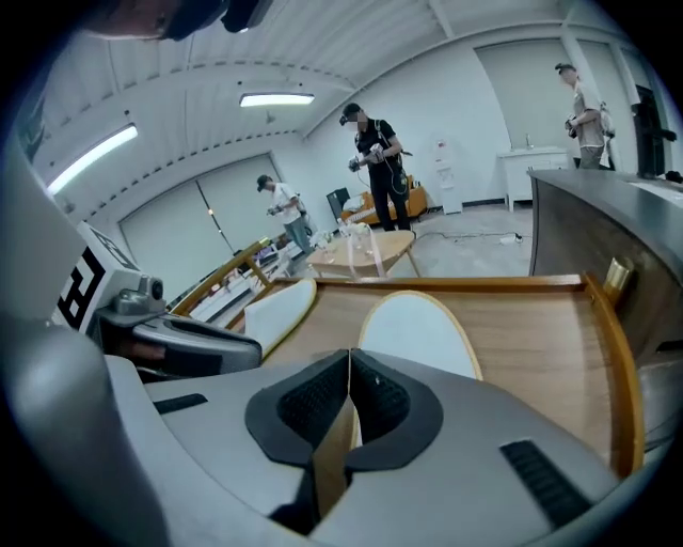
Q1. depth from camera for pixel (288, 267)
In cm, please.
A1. roughly 264.3 cm

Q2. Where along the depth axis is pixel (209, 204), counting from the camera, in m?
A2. roughly 2.360 m

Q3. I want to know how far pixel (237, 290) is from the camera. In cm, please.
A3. roughly 267.9 cm

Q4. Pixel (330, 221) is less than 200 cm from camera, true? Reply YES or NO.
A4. NO

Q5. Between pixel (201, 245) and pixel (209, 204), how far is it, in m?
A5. roughly 0.790 m

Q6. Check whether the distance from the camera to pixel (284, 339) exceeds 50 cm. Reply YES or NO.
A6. NO

